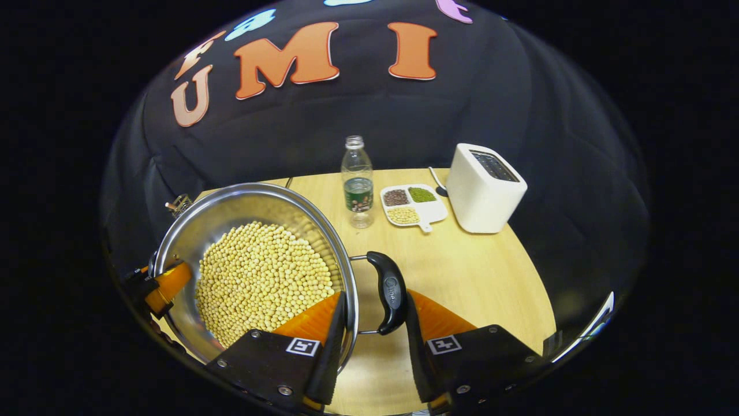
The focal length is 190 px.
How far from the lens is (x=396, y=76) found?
0.441 m

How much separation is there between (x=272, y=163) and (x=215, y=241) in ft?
1.727

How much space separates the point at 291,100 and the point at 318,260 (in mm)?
579

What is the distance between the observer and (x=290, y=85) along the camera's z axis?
0.413 metres

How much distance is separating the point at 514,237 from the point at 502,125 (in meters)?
0.528

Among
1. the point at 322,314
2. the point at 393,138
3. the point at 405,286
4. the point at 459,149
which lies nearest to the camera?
the point at 322,314

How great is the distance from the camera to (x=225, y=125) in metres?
0.444

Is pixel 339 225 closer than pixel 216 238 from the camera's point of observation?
No

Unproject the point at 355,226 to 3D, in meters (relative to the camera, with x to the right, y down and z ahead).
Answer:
(-0.034, 0.037, 0.428)

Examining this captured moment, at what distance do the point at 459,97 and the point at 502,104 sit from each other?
0.651ft

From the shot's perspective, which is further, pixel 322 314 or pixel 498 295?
pixel 498 295

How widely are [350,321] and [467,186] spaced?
1.266 ft

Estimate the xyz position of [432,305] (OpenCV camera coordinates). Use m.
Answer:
(0.043, 0.074, 0.108)

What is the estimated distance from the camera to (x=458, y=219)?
1.359ft

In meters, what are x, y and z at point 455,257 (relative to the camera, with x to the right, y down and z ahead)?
(0.178, 0.108, 0.346)

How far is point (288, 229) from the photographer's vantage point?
22.3cm

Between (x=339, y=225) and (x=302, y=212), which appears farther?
(x=339, y=225)

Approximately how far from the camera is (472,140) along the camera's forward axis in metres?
0.610

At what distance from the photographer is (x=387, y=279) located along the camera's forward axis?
0.138 m

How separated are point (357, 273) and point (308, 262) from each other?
0.546 feet

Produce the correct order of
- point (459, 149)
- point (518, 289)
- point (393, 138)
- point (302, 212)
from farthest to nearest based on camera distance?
1. point (393, 138)
2. point (459, 149)
3. point (518, 289)
4. point (302, 212)

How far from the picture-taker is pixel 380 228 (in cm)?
43.0

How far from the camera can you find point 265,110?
461 millimetres
